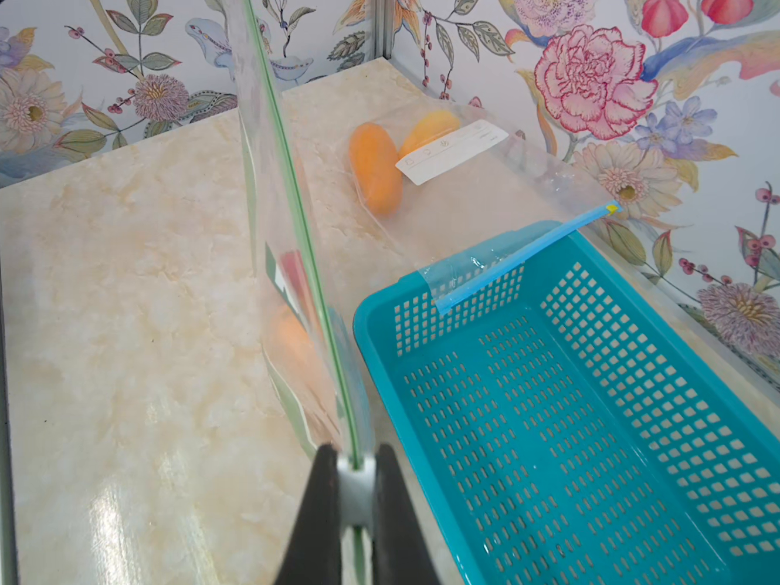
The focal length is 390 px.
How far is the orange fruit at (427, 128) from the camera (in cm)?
58.5
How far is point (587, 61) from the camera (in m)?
0.48
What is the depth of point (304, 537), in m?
0.07
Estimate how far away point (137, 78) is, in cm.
64.5
